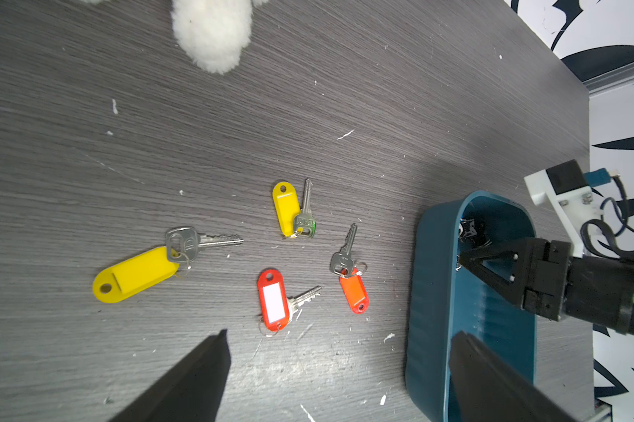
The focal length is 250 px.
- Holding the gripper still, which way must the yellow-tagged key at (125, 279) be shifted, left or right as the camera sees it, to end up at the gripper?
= right
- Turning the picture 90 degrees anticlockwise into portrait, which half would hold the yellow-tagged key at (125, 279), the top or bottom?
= bottom
